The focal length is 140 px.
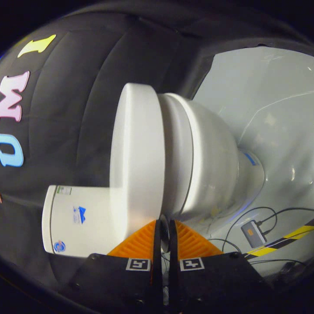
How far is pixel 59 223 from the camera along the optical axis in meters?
0.34

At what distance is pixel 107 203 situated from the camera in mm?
478

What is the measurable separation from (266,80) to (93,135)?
0.94 m

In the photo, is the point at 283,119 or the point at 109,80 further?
the point at 109,80

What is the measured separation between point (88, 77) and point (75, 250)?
83.2cm

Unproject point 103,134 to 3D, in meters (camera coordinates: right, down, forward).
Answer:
(-0.325, -0.160, 0.811)

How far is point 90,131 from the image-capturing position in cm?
76.9

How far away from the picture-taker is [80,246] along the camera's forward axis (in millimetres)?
303

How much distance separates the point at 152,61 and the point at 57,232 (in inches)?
37.68

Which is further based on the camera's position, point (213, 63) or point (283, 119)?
point (213, 63)

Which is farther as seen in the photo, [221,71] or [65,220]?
[221,71]

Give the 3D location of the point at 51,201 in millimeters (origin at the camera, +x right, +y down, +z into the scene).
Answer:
(-395, 178, 401)

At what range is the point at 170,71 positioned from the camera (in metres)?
0.68

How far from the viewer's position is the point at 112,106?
719 mm

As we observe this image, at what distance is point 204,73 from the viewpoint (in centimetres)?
71.6

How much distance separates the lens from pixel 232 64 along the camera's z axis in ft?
1.67

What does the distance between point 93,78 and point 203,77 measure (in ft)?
2.09
